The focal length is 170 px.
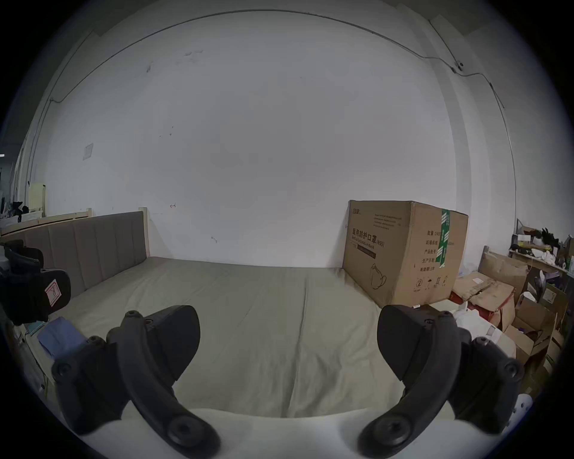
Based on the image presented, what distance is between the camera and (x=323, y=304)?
70.4 cm

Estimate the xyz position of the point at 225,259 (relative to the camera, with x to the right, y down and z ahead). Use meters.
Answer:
(-0.425, 0.206, 1.124)

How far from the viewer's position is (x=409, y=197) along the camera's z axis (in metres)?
1.13

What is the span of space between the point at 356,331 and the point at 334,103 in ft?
4.52

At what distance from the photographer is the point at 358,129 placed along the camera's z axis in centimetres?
103.1

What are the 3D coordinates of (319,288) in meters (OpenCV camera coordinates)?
(0.173, 0.309, 0.852)

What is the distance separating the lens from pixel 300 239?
1.15 metres

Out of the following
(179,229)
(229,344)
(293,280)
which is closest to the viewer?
(229,344)

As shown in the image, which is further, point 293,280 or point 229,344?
point 293,280

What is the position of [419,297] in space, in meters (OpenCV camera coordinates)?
(0.636, 0.325, 0.612)

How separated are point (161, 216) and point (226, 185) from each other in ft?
1.84

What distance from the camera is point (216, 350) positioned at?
388 millimetres

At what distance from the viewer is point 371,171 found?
108.9 cm

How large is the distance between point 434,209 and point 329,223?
689 millimetres

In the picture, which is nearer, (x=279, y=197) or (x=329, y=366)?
(x=329, y=366)

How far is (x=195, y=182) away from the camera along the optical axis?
102.6 centimetres

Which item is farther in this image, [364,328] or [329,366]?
[364,328]

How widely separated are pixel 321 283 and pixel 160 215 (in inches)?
47.60

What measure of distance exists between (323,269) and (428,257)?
0.69 m

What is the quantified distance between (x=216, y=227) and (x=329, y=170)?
2.793ft

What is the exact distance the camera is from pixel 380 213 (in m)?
0.77

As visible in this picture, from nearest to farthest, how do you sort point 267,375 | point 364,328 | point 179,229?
point 267,375
point 364,328
point 179,229

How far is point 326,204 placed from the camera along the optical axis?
1121mm
